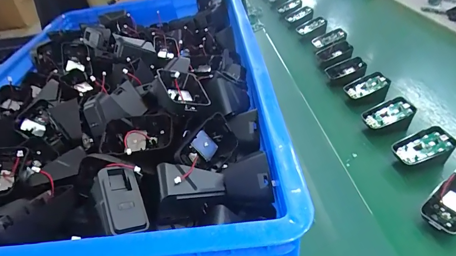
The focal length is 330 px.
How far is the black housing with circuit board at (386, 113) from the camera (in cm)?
50.2
